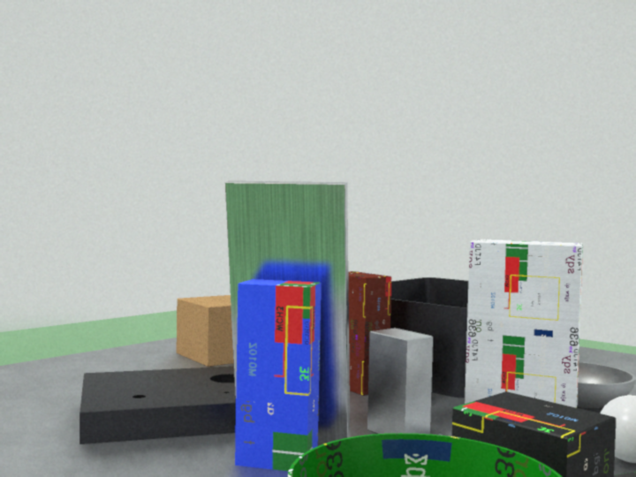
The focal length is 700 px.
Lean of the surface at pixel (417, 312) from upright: 0 degrees
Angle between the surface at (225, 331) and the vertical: 0 degrees
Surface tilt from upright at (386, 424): 0 degrees
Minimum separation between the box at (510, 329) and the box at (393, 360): 7 cm
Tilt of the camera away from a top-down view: 87 degrees
